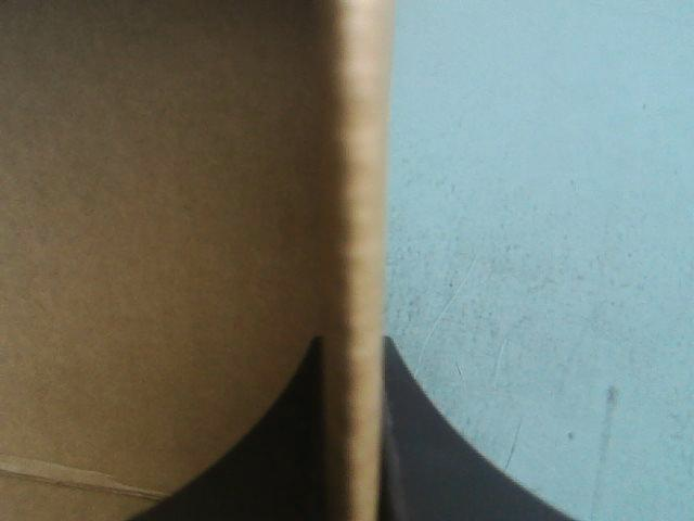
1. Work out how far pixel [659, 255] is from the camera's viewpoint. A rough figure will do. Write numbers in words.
thirty-seven centimetres
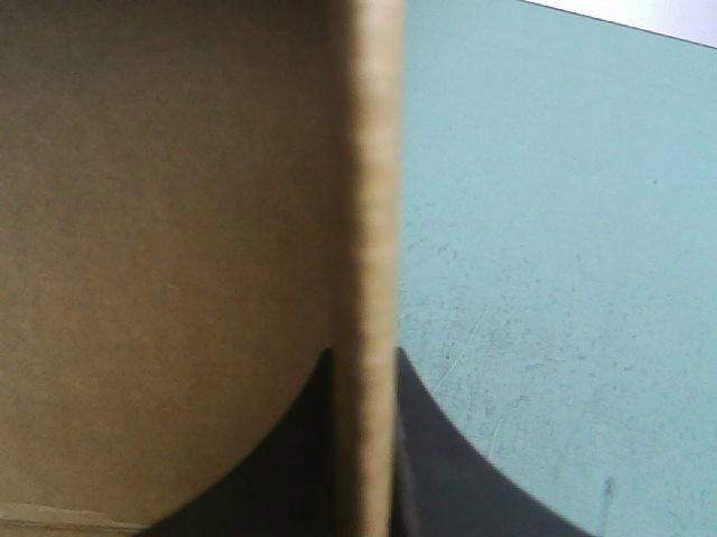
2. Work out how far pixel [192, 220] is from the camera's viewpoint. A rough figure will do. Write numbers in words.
seventeen centimetres
